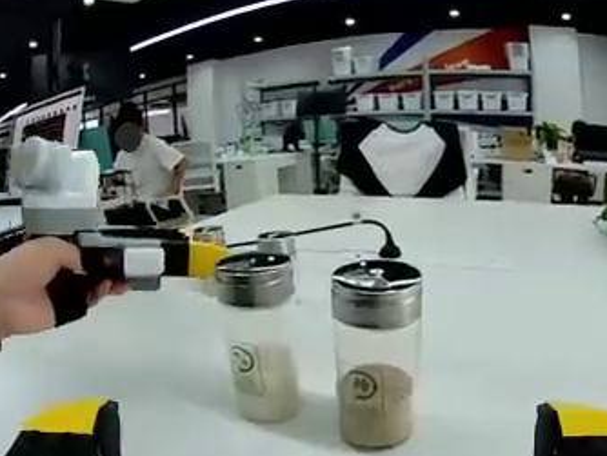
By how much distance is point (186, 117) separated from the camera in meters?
5.806

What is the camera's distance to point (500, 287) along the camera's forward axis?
1.502 ft

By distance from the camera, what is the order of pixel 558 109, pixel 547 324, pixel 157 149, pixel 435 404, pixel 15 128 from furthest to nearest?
pixel 558 109 > pixel 157 149 > pixel 15 128 > pixel 547 324 > pixel 435 404

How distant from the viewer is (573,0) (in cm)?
337.0

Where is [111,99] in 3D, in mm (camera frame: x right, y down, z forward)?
(-1129, -754, 1962)

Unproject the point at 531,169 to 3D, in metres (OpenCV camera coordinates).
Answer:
(1.622, -0.427, 2.379)

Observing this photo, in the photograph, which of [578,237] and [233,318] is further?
[578,237]

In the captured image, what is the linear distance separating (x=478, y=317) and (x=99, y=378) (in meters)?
0.405

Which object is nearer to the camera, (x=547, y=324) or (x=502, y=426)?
(x=502, y=426)

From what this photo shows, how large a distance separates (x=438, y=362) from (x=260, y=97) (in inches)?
233.51

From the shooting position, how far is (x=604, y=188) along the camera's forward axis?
2936 mm

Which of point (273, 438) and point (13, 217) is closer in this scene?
point (273, 438)

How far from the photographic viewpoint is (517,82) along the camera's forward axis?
4173mm

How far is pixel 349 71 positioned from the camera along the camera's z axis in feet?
16.717

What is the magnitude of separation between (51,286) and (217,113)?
6.215 metres

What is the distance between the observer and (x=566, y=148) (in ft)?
7.962

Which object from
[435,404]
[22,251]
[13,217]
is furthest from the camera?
[13,217]

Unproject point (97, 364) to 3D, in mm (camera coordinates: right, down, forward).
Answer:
(-215, 139, 338)

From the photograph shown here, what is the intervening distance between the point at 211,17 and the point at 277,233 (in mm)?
4578

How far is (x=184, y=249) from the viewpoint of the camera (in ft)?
0.954

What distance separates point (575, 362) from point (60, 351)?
0.535m

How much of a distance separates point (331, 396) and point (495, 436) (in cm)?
13.2

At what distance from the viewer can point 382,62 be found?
5.129 metres
